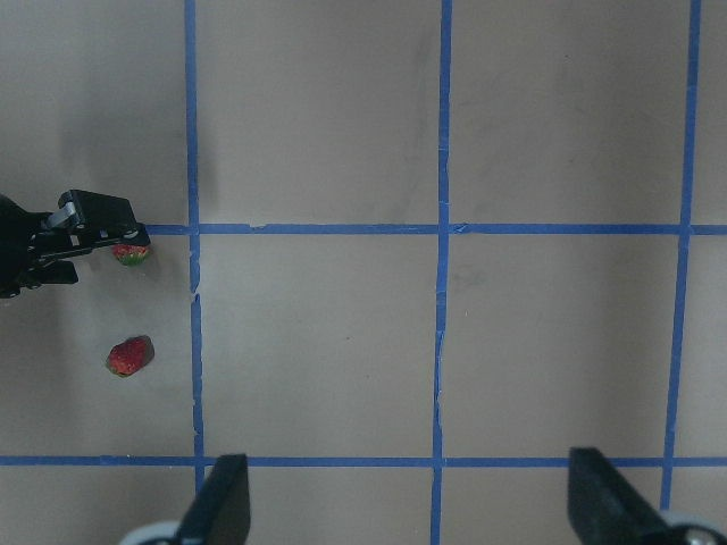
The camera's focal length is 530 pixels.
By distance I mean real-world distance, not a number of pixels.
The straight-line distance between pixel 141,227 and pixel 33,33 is 8.9 inches.
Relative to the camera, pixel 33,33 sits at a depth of 19.6 inches.
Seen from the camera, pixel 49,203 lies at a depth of 20.2 inches.
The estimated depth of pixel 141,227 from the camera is 18.2 inches.
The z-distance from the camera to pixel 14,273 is 14.6 inches.
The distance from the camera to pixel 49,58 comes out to 19.6 inches.
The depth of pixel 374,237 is 20.4 inches.
